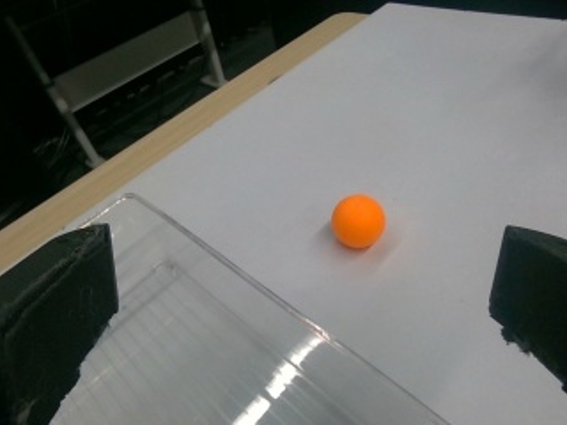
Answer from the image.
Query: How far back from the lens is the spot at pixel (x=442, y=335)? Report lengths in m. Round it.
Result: 0.25m
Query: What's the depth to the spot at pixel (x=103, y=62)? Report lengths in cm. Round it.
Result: 168cm
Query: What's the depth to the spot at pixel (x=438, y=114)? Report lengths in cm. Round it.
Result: 42cm
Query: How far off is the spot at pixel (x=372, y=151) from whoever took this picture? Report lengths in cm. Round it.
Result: 39cm
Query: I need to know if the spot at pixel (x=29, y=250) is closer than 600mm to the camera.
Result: yes
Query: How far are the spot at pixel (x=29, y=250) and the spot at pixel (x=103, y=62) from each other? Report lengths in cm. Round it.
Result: 157cm
